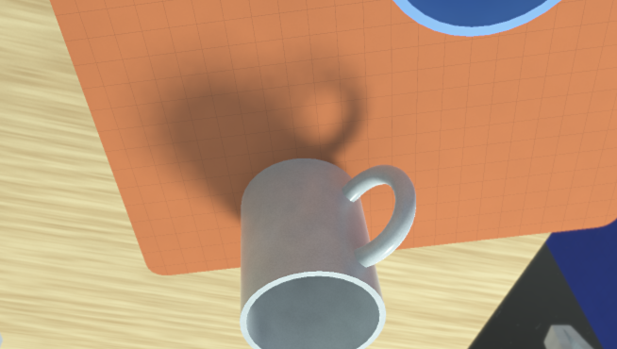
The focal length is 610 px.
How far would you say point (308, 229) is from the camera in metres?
0.293

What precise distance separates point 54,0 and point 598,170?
304 mm

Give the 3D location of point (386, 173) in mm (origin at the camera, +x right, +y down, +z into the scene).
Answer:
(38, -1, 306)

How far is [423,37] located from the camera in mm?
299

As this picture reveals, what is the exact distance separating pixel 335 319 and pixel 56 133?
0.177 metres

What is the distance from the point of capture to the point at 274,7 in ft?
0.927

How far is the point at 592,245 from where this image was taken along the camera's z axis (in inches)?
31.68

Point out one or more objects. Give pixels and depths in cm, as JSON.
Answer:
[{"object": "mug", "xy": [315, 240], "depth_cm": 28.7}]

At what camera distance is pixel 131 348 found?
0.429 m

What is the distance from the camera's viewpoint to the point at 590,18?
300mm

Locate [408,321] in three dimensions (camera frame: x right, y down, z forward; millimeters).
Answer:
(70, 102, 433)

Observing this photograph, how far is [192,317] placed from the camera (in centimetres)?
41.4

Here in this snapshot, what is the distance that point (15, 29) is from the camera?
27.9 cm

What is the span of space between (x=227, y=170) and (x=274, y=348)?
0.323ft
